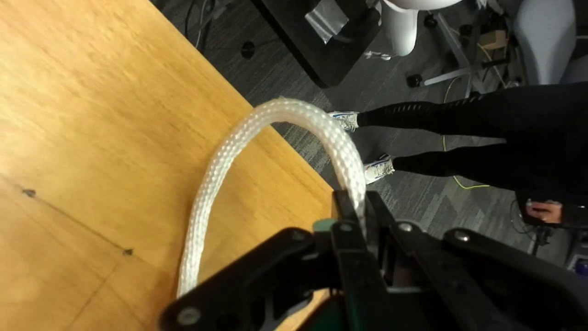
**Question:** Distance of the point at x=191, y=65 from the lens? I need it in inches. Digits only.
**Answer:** 9.9

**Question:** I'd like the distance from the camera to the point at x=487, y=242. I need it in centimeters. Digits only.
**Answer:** 11.7

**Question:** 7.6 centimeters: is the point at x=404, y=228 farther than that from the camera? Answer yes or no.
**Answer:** yes

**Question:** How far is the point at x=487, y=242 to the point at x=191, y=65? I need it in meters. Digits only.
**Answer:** 0.222

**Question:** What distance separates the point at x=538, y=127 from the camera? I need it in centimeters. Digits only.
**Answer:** 87.1

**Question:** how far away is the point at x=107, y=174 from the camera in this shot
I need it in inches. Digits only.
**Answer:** 8.7

